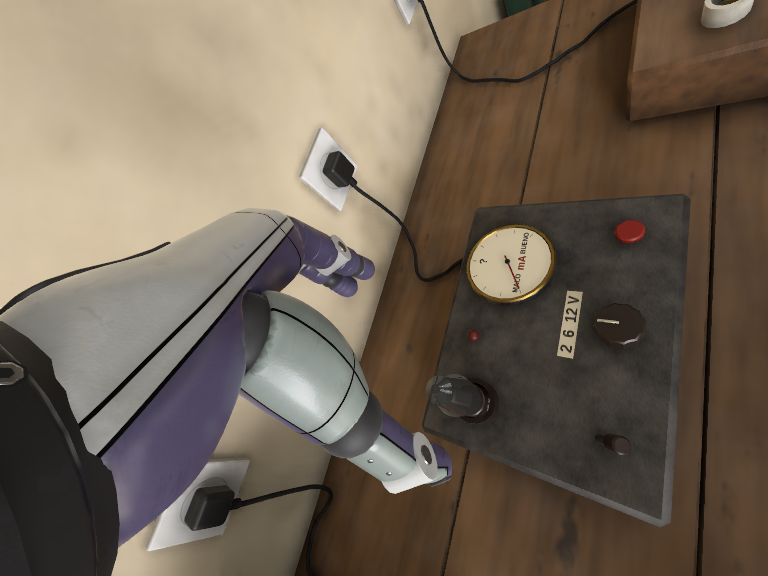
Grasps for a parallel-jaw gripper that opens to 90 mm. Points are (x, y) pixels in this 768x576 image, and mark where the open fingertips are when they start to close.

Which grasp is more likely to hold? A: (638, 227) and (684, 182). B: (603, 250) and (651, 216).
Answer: B

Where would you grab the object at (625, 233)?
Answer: [[602, 236], [658, 234]]

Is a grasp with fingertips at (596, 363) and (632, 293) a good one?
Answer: Yes

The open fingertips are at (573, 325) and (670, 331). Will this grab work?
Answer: Yes

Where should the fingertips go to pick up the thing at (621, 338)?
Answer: [[581, 325], [659, 332]]

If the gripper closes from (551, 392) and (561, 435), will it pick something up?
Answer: No

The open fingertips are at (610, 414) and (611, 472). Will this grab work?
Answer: Yes

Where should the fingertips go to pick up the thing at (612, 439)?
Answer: [[609, 420], [625, 469]]

